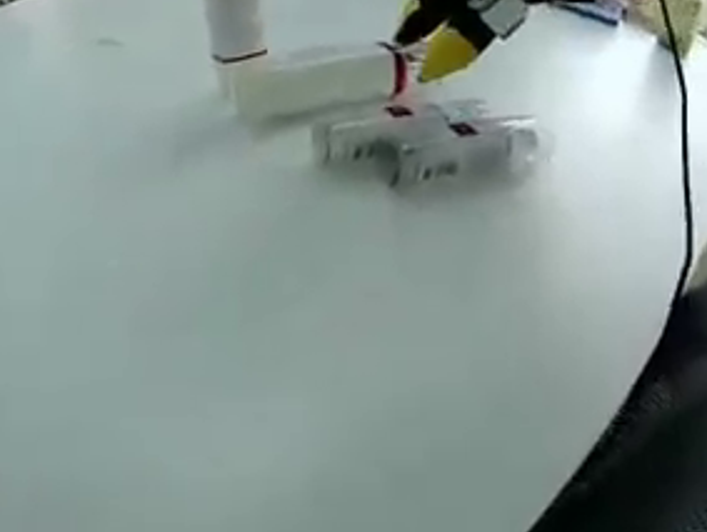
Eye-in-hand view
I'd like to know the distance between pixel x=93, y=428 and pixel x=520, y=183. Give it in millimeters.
Around 279mm, point to point.

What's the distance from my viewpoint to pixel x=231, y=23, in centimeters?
It's roughly 34.3cm from the lens.

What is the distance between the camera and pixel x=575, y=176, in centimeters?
Roughly 34.5cm.

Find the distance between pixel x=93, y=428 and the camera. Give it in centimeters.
Roughly 17.3cm.

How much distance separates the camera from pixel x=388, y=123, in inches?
It's roughly 11.9in from the lens.

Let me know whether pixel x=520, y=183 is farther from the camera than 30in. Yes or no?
no

